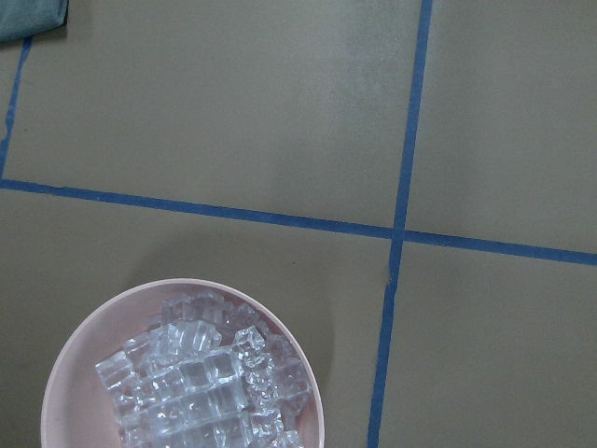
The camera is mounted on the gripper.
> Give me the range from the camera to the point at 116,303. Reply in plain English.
The point at 116,303 sits 31.2 centimeters from the camera.
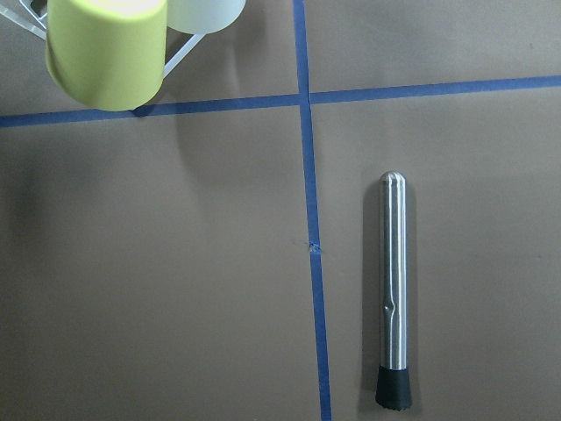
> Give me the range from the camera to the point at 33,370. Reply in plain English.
The point at 33,370 sits 37.6 centimeters from the camera.
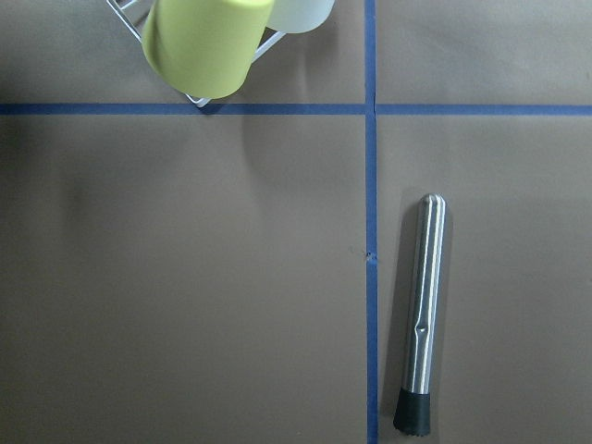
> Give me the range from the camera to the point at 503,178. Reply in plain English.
The point at 503,178 sits 39.5 centimeters from the camera.
